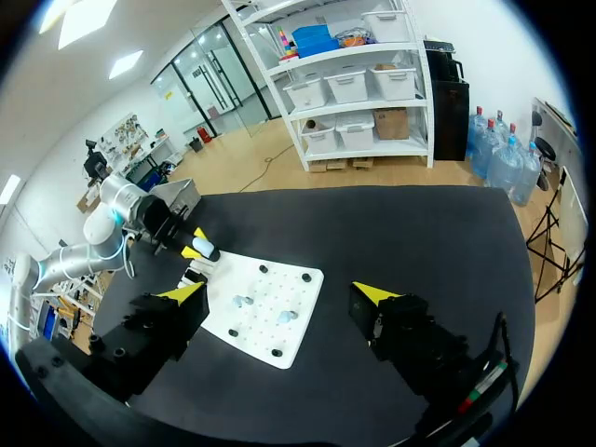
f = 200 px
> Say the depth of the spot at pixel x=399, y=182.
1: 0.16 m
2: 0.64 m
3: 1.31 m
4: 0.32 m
3
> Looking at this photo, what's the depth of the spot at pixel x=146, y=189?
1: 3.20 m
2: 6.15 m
1
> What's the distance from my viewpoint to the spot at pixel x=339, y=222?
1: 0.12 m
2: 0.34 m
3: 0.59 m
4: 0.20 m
2
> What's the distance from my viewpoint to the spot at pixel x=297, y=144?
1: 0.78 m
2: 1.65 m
2
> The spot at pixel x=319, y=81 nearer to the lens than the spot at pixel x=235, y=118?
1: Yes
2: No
1
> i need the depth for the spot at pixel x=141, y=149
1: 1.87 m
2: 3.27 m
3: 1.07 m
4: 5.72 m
2
